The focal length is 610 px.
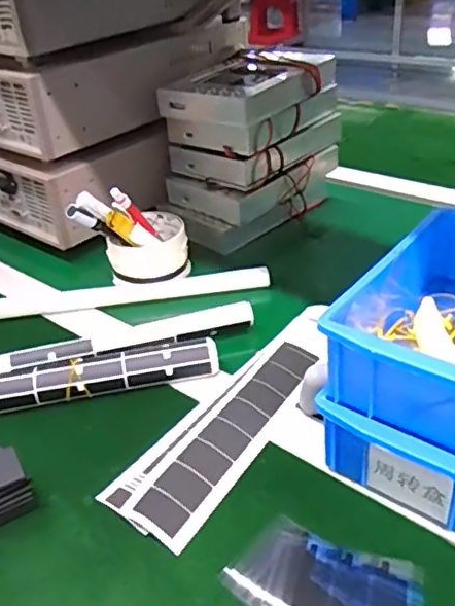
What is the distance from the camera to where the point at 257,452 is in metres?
0.450

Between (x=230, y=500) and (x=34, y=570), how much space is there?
5.13 inches

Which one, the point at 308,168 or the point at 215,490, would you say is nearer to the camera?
the point at 215,490

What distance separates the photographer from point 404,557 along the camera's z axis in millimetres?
374

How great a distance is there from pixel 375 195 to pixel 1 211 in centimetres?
49.1

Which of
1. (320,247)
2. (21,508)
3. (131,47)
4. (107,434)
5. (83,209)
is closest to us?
(21,508)

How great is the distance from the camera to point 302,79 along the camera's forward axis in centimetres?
70.0

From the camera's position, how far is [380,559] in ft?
1.221

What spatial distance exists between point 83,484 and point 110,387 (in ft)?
0.304

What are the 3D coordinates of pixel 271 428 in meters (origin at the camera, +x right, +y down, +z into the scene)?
(0.033, 0.095, 0.464)

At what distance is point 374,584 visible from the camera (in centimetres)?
36.1

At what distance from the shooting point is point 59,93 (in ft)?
2.059

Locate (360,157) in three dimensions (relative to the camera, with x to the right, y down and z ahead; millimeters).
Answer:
(222, -243, 1009)

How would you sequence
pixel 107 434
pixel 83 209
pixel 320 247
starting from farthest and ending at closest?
1. pixel 320 247
2. pixel 83 209
3. pixel 107 434

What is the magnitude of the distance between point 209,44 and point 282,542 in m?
0.627

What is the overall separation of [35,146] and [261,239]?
282mm

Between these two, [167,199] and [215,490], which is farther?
[167,199]

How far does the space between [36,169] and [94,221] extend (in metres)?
0.133

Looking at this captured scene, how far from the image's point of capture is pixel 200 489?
1.367ft

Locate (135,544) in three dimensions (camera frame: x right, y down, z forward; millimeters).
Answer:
(-59, 154, 391)

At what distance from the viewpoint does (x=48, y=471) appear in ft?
1.451

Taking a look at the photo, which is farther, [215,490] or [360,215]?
[360,215]

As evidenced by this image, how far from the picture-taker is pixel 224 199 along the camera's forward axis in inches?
27.44
